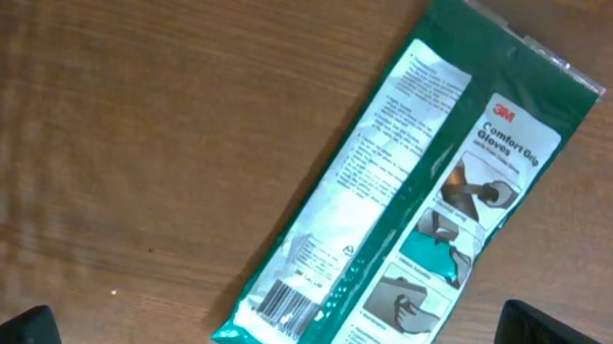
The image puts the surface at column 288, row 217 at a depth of 32.9 centimeters.
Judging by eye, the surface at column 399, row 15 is 33.1 centimeters from the camera.
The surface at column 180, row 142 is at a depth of 31.8 centimeters.
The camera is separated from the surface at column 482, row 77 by 32.9 centimeters.
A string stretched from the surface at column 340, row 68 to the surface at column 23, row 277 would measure 27.8 centimeters.
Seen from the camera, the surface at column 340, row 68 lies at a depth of 32.8 centimeters.
